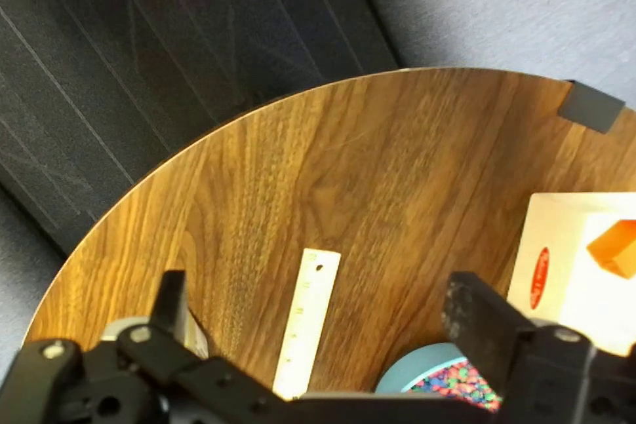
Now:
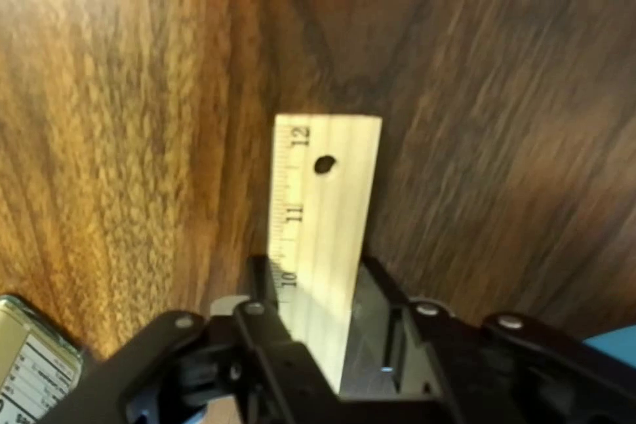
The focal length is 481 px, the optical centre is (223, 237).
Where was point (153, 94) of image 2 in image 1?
[260, 235]
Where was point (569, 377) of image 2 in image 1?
on the gripper
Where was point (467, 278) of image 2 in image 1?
[369, 317]
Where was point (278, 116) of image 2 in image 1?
[305, 249]
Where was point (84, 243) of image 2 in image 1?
[221, 287]
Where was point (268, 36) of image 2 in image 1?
[302, 221]
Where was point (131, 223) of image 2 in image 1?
[241, 281]
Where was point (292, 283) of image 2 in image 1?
[300, 311]
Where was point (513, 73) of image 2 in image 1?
[383, 241]
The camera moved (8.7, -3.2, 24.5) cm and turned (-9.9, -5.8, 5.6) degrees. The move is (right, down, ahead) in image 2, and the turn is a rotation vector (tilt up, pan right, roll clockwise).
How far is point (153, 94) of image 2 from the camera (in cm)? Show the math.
In image 1: (260, 235)
Lens distortion: small
Corrected for the turn = (260, 235) rotated by (9.9, 5.8, -5.6) degrees = (306, 144)
Parallax in x = 306 - 153 = 153 px
Pixels from centre = 306 - 223 = 83 px
Depth = (focal length * move right - pixels from centre * move ahead) / parallax = (481 * 8.7 - 83 * 24.5) / 153 = (4184.7 - 2033.5) / 153 = 2151.2 / 153 = 14.1 cm
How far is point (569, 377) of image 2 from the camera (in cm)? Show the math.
In image 1: it moves with the camera, so can't triangulate
Depth ~ 10.2 cm
